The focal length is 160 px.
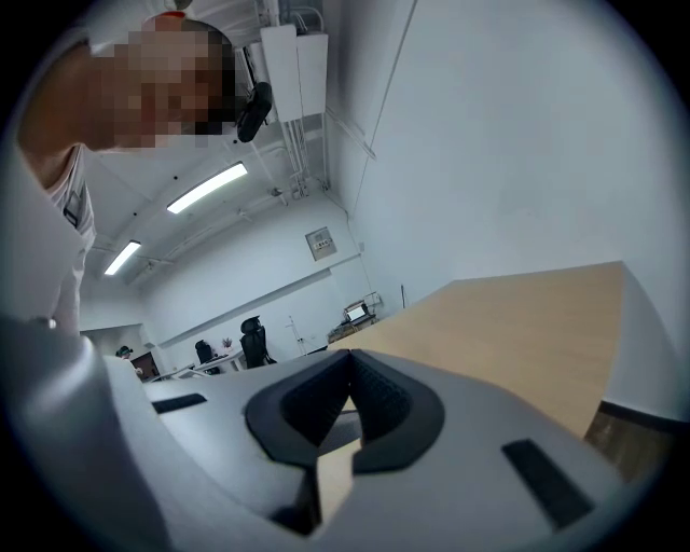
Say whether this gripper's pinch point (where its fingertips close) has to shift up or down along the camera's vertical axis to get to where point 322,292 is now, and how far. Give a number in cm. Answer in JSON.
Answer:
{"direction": "down", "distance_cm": 31.6}

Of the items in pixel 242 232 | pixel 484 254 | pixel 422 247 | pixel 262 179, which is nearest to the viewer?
pixel 484 254

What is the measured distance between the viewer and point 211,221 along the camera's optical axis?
2.481 m

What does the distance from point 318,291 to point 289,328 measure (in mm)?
925

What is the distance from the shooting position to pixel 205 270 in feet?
9.150

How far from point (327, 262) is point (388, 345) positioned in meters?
2.529

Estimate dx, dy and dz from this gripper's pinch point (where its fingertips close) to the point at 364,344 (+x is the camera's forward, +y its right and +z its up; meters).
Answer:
(0.642, 0.090, -0.292)

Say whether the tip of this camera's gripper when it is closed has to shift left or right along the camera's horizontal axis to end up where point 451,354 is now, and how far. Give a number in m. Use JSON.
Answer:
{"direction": "right", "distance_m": 0.308}

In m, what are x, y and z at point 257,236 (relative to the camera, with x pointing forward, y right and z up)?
(2.936, -1.794, 0.727)

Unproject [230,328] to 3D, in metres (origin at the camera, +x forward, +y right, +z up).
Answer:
(2.838, -2.428, -1.134)

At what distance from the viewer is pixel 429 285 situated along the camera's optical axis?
1456 mm

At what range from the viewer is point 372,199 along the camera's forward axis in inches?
71.20

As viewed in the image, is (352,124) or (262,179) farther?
(262,179)

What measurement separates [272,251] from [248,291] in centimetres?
91.4

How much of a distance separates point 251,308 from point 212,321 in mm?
1024

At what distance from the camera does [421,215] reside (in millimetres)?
1161

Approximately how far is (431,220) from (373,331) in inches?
34.16

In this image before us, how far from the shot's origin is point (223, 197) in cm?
234.6

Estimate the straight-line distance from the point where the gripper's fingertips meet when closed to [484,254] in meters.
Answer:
1.029

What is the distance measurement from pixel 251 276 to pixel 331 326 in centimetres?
183.2

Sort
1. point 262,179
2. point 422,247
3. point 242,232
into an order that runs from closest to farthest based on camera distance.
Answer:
point 422,247, point 262,179, point 242,232

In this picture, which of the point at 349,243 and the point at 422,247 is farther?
the point at 349,243

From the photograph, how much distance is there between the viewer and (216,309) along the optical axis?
2.786 m

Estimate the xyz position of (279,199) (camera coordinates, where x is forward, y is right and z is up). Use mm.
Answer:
(2921, -1345, 1452)

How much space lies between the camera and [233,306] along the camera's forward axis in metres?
2.831

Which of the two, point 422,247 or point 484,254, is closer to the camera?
point 484,254

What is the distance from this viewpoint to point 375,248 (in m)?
2.392
